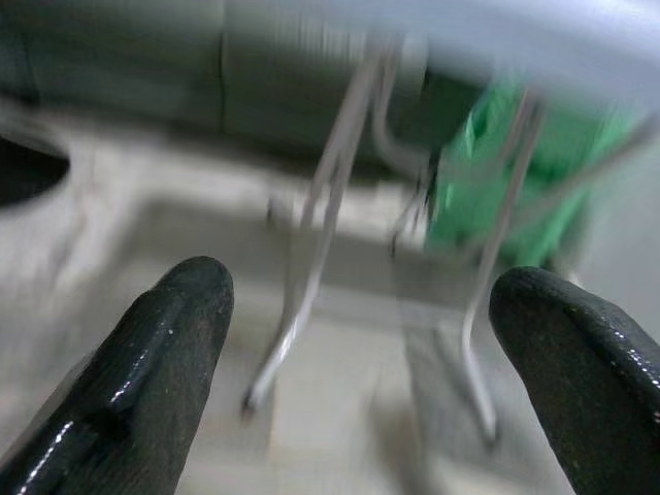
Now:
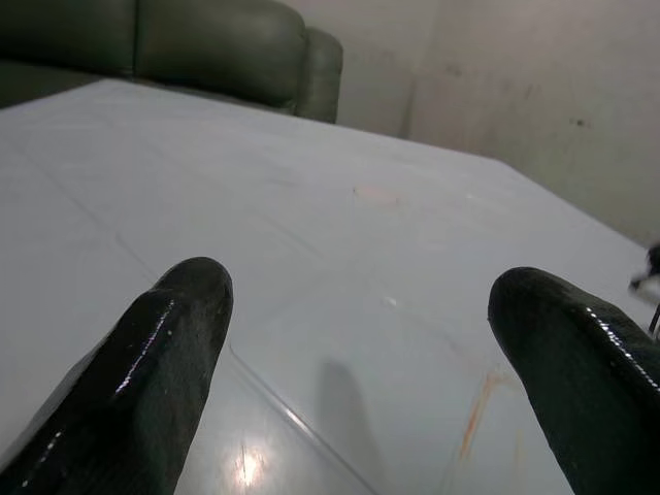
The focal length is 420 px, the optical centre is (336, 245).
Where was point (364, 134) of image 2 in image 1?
out of view
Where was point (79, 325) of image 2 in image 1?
out of view
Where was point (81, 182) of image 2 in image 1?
out of view
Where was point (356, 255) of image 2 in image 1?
out of view
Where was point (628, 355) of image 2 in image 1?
on the gripper
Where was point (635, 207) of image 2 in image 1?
out of view
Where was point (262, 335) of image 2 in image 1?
out of view
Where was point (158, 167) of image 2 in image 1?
out of view
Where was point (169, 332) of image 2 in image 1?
on the gripper
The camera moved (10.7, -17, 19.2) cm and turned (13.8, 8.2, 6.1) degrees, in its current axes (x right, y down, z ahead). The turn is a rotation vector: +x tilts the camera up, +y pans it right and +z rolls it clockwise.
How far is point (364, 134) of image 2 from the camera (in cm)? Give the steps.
In image 1: out of view, so can't triangulate
Depth by eye: about 79.1 cm
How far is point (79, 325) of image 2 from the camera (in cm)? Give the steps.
In image 1: out of view, so can't triangulate
Depth by eye: about 17.8 cm
